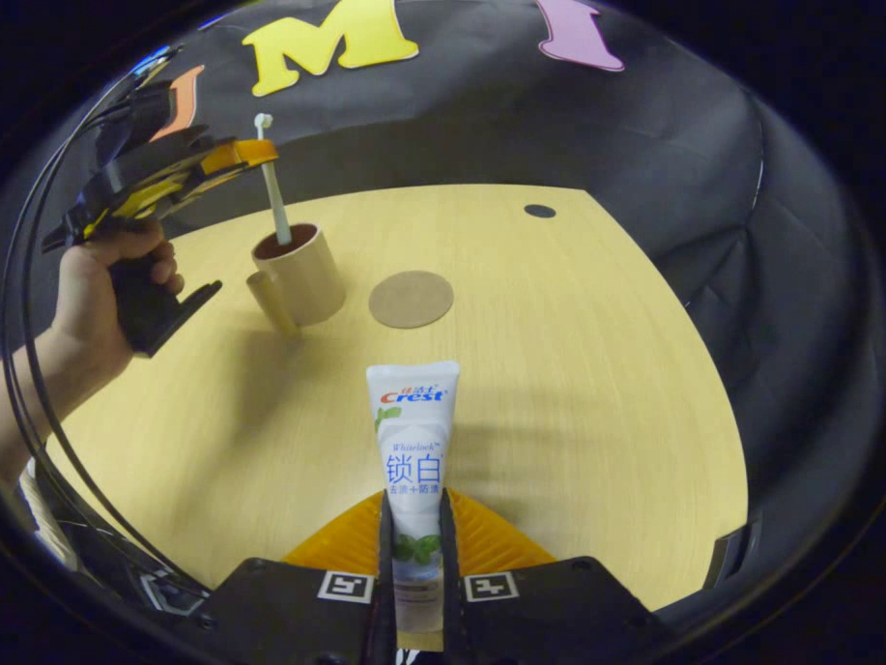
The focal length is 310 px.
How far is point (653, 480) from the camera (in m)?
0.19
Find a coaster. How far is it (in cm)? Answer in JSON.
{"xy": [411, 299], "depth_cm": 33.5}
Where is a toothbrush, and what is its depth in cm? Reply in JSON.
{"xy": [274, 198], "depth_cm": 23.0}
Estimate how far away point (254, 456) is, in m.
0.23
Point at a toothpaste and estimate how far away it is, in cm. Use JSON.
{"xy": [412, 434], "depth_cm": 13.6}
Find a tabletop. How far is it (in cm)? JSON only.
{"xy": [575, 387], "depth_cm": 25.1}
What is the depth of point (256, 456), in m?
0.23
